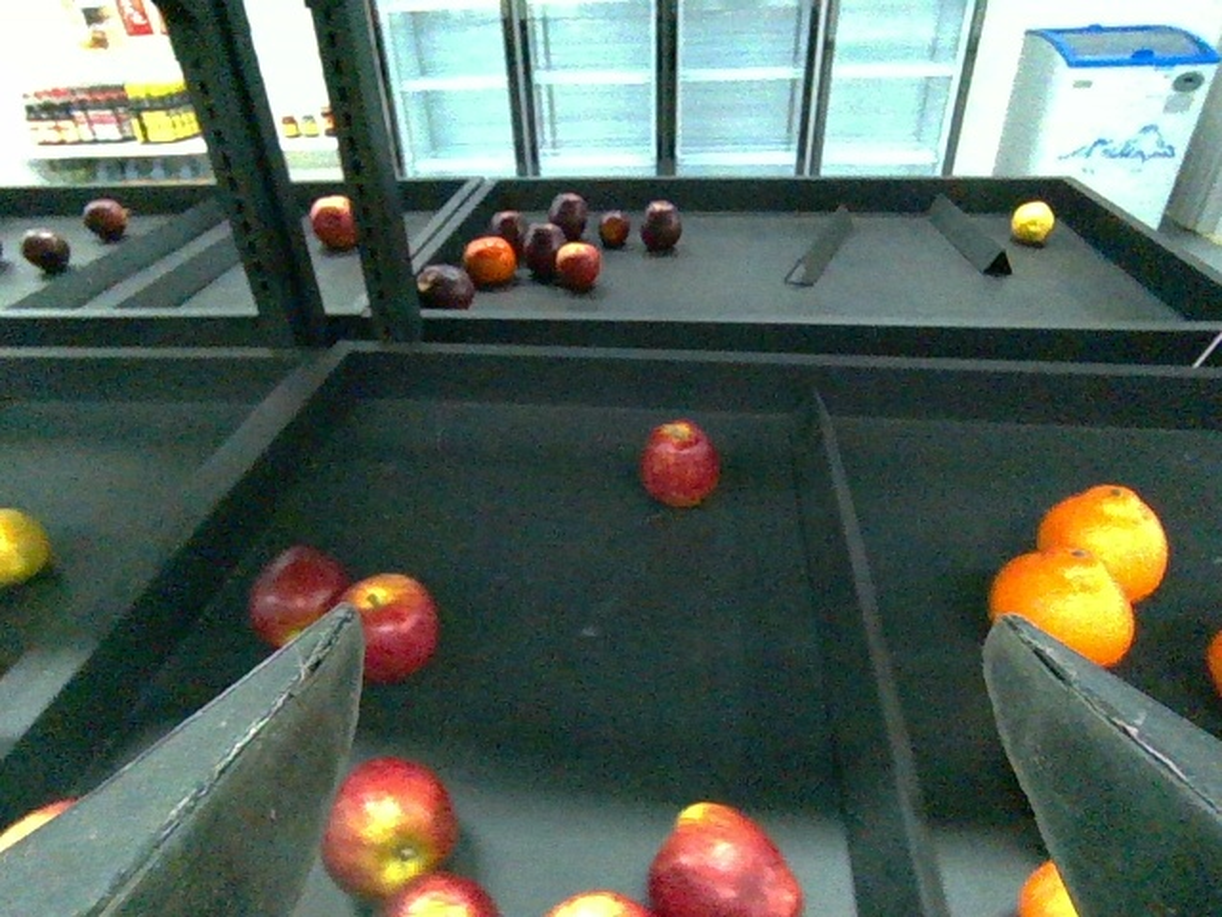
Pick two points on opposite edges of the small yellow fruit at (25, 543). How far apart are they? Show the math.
Real span ≈ 6.2 cm
Edge pixels: (25, 514), (25, 579)
Span in pixels = 579 - 514 = 65 px
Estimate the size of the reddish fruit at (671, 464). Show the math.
Real span ≈ 7.8 cm
Edge pixels: (642, 464), (718, 464)
Span in pixels = 718 - 642 = 76 px
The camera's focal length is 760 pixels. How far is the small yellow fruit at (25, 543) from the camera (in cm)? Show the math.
Distance from the camera = focal length * real span / span in pixels = 760 * 6.2 / 65 = 72.5 cm
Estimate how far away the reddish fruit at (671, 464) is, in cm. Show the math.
Distance from the camera = focal length * real span / span in pixels = 760 * 7.8 / 76 = 78.0 cm
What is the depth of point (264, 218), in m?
0.91
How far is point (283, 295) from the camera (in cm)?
97.4
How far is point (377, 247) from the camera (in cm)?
94.9
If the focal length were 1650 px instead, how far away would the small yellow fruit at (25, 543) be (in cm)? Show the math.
Distance from the camera = focal length * real span / span in pixels = 1650 * 6.2 / 65 = 157.4 cm
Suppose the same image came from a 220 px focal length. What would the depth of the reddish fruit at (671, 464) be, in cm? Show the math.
Distance from the camera = focal length * real span / span in pixels = 220 * 7.8 / 76 = 22.6 cm
